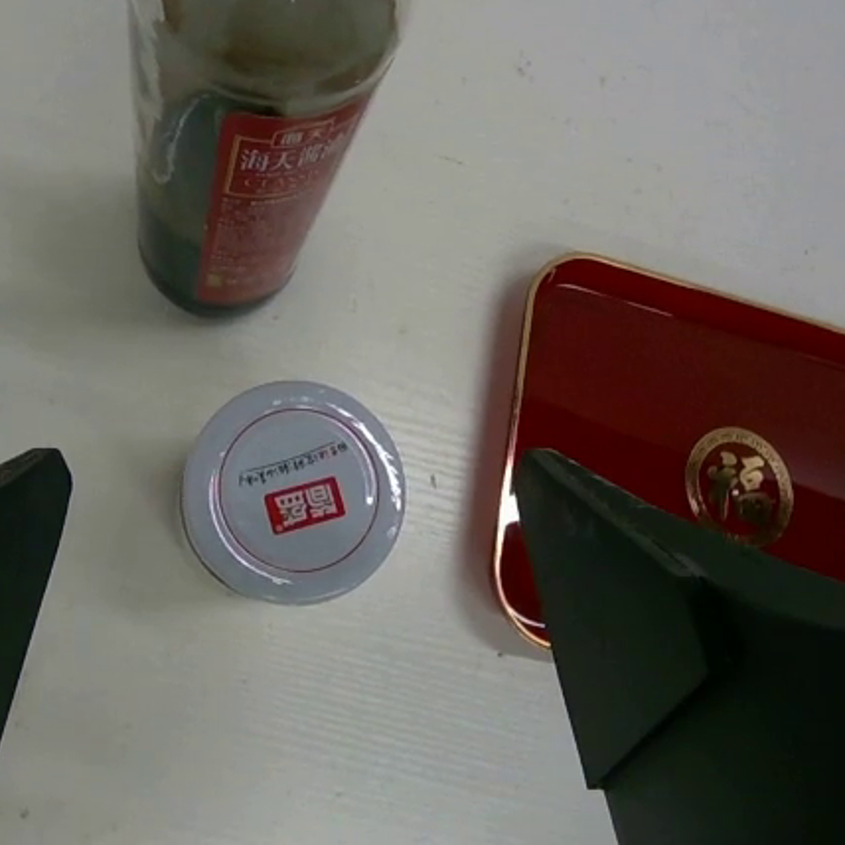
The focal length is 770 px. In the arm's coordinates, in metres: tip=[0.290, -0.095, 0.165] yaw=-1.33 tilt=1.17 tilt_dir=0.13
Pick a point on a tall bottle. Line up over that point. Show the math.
Tall bottle: at (269, 0)
Going straight down, the gripper lands at: (242, 503)
Error right in the image ≈ -0.008 m (as if seen from straight overhead; perspective puts the point's pixel right of the landing spot)
Error up in the image ≈ 0.095 m
Image right, in the arm's axes = (cos(yaw), sin(yaw)) = (cos(-1.33), sin(-1.33)) = (0.238, -0.971)
Image up, in the arm's axes = (-sin(yaw), cos(yaw)) = (0.971, 0.238)
Move = error right · image right + error up · image up = -0.008 · (0.238, -0.971) + 0.095 · (0.971, 0.238) = (0.090, 0.030) m
New position = tip + move = (0.290, -0.095) + (0.090, 0.030) = (0.380, -0.065) m
Length of the move = √(0.090² + 0.030²) = 0.095 m
Lined up to begin with (within 0.02 m)? 0.095 ≥ 0.02, so no
